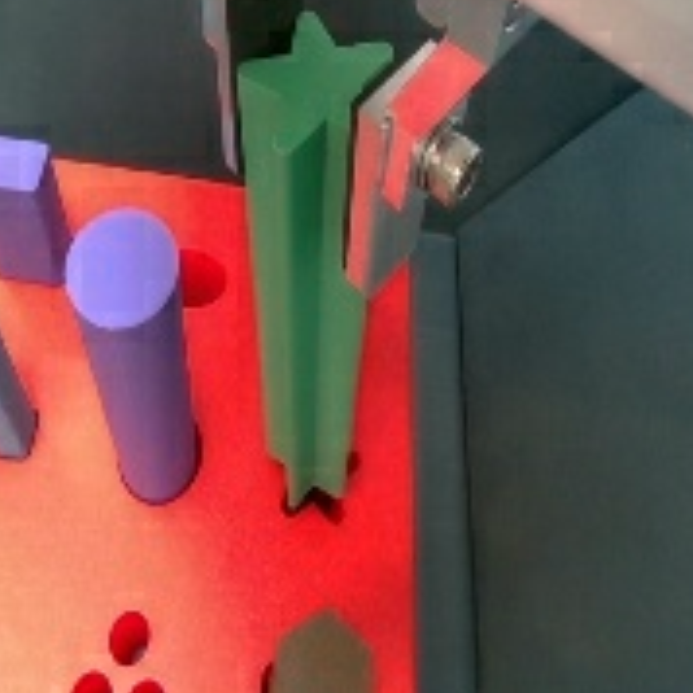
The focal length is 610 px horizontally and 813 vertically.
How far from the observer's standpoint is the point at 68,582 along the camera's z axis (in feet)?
0.749

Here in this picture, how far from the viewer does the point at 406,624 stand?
0.803 feet

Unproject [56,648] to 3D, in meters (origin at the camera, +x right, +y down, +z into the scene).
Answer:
(-0.108, 0.084, 0.219)

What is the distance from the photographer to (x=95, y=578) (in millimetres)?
230

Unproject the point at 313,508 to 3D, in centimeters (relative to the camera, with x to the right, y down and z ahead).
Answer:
(-1.4, 5.1, 25.6)

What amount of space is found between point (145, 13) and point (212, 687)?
25.4 centimetres

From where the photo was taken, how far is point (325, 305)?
0.546ft

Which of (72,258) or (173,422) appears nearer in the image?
(72,258)

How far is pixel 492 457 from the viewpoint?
31.8cm

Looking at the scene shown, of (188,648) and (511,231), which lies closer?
(188,648)

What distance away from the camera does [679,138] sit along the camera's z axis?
0.306 metres

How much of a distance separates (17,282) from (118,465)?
9.6cm

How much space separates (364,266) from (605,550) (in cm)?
18.6

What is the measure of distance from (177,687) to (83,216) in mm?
176

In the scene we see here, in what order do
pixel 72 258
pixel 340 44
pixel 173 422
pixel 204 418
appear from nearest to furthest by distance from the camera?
1. pixel 72 258
2. pixel 173 422
3. pixel 204 418
4. pixel 340 44

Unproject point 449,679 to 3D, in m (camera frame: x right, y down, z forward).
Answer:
(0.046, 0.114, 0.286)

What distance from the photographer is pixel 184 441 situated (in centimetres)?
22.7

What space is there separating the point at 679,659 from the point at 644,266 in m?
0.131

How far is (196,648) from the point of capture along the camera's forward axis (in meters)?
0.228

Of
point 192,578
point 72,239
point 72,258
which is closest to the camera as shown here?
point 72,258

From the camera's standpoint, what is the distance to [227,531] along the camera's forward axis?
0.247 metres

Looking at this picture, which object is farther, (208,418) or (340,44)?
(340,44)

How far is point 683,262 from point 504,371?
90 mm
